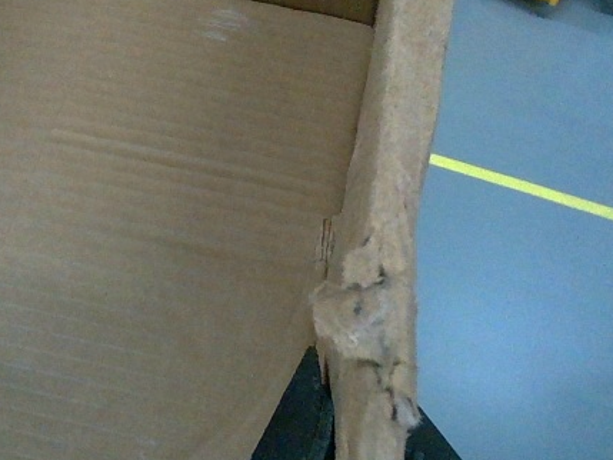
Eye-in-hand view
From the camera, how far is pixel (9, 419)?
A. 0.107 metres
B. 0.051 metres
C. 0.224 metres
C
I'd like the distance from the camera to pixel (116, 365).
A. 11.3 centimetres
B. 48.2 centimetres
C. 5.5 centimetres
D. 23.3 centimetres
D
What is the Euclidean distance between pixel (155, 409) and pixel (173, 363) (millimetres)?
19 millimetres
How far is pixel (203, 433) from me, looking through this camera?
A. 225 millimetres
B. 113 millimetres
A
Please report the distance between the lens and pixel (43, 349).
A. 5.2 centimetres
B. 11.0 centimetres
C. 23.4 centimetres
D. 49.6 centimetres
C
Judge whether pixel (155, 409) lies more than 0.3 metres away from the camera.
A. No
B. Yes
A
